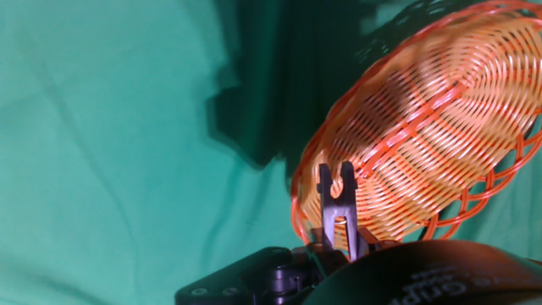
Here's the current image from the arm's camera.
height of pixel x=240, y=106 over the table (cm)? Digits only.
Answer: 0.0
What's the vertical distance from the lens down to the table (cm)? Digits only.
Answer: 24.2
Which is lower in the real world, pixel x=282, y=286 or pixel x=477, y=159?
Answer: pixel x=477, y=159
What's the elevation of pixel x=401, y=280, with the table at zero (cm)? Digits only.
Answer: 18.6
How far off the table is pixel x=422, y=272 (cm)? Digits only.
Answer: 18.5
